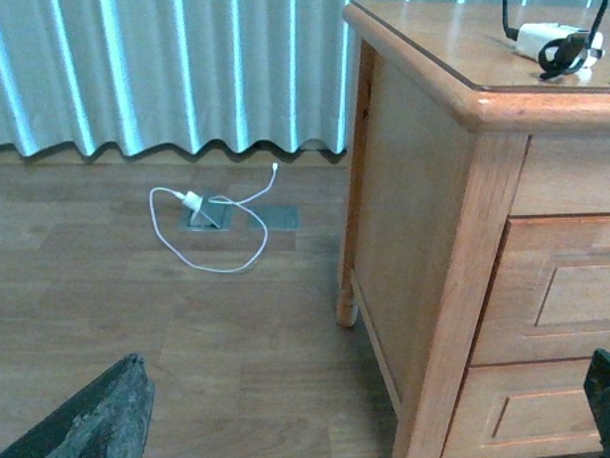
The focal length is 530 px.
<question>How much extra depth does the spot at pixel (210, 129) have over the spot at pixel (113, 320)? Tell me briefly.</question>
<answer>Around 571 millimetres deeper.</answer>
<question>Tell me how far into the scene the spot at pixel (222, 247) sits, measured from the camera. Tell me briefly.</question>
<answer>About 1129 millimetres from the camera.</answer>
<question>Can you measure the spot at pixel (222, 247) to the spot at pixel (113, 320)? Answer in a sentence.</question>
<answer>I get 290 millimetres.</answer>
<question>Estimate the camera's range to the spot at pixel (52, 109). Tell me briefly.</question>
<answer>Roughly 1420 millimetres from the viewpoint.</answer>
<question>Say which is more distant from the camera: the spot at pixel (267, 404) or the spot at pixel (230, 105). Tell me briefly.</question>
<answer>the spot at pixel (230, 105)</answer>
<question>What distance is the spot at pixel (550, 335) from the camera at? Tell me briefly.</question>
<answer>Maybe 455 millimetres.</answer>
